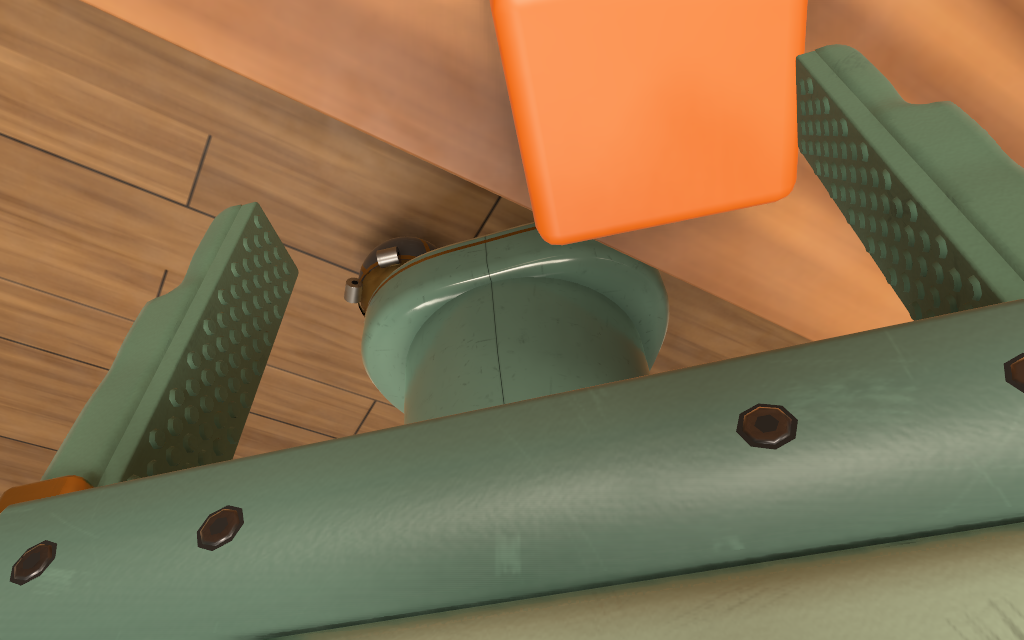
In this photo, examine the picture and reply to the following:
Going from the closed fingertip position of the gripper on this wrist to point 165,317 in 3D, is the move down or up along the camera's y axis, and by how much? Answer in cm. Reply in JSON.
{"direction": "down", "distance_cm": 3.0}

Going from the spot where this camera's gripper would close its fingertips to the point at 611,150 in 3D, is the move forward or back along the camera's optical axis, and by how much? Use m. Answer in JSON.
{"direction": "forward", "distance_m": 0.076}

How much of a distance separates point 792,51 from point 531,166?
0.275ft

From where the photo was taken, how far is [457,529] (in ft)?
0.197

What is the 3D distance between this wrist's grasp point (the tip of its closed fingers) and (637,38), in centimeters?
8.1

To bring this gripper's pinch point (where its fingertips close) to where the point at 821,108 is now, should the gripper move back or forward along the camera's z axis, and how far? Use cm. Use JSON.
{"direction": "back", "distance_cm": 2.7}

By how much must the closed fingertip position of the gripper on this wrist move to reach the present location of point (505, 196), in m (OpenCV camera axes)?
(-0.005, -0.019, 0.140)

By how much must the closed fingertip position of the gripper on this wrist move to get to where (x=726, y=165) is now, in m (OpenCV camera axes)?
(0.067, -0.019, 0.082)

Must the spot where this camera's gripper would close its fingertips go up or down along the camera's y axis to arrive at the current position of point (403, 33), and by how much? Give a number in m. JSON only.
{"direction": "up", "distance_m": 0.068}

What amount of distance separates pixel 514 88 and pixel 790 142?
9.0 centimetres

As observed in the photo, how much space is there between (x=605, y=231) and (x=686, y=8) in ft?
0.244

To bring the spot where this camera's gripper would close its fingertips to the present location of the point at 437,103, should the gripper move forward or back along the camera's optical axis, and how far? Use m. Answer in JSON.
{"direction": "forward", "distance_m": 0.114}

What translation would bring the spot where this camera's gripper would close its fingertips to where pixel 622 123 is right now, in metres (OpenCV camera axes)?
(0.032, -0.030, 0.070)

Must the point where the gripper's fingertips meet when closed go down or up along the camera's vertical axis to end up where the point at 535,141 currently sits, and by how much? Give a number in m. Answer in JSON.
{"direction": "up", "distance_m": 0.025}

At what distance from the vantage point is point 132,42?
3.287 feet

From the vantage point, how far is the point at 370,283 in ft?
3.699

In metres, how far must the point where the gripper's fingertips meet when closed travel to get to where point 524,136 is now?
0.078

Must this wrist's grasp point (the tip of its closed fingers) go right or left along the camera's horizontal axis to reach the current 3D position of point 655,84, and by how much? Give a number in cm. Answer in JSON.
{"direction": "right", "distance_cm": 4.1}

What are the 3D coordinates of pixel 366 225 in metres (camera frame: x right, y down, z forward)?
(-0.246, -0.160, 1.211)

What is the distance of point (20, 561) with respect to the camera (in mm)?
71
